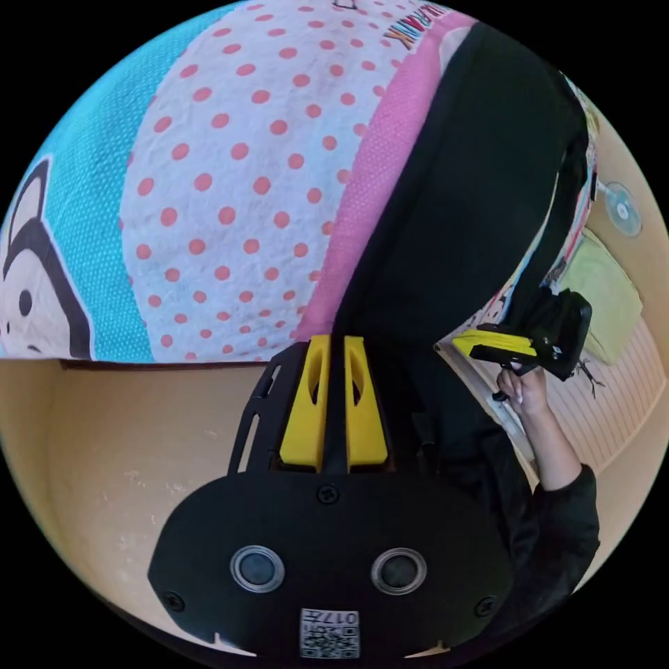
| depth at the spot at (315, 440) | 2.6 inches |
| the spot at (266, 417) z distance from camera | 2.9 inches |
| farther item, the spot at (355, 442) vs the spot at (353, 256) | the spot at (353, 256) |
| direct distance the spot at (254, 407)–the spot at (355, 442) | 1.7 inches |
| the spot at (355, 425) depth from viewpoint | 2.8 inches |
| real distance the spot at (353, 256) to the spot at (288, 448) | 4.5 inches |
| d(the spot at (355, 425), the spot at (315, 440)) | 0.6 inches |
